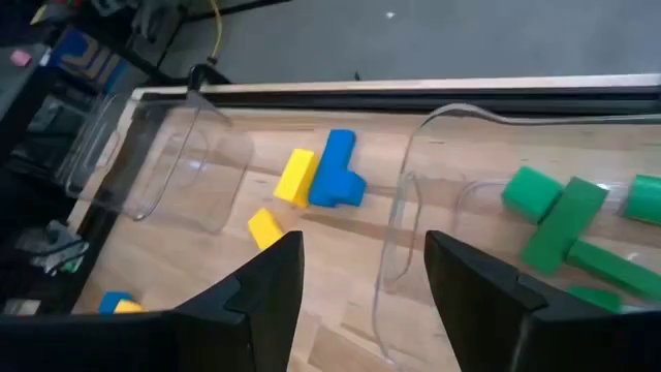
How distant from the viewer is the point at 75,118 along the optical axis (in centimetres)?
295.0

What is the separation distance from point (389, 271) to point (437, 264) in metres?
0.230

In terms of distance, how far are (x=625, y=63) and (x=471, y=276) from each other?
1.406 metres

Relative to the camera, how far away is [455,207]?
0.307 meters

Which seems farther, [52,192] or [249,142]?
[52,192]

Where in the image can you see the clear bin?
(398,196)

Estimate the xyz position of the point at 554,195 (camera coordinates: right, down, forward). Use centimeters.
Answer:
(15.8, 0.6, 24.2)

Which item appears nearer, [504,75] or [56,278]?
[56,278]

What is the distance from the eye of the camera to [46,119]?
2.843 m

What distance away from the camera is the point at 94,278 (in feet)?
1.847

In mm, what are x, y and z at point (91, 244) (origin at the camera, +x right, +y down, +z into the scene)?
(-426, 99, 574)

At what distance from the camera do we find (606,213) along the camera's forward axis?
25.0 centimetres

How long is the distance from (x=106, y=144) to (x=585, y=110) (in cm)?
65.0

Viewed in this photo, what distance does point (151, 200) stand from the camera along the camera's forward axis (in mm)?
561

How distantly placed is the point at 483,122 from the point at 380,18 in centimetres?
159.2

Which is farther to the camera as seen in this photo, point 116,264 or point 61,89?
point 61,89

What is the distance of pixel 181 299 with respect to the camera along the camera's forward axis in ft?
1.448

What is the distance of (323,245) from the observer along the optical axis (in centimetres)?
36.3
